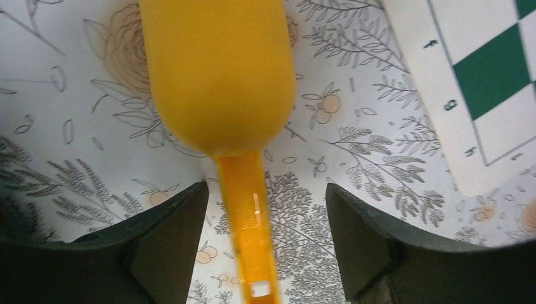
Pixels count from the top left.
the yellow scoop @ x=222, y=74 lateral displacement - Left: 1.4 cm
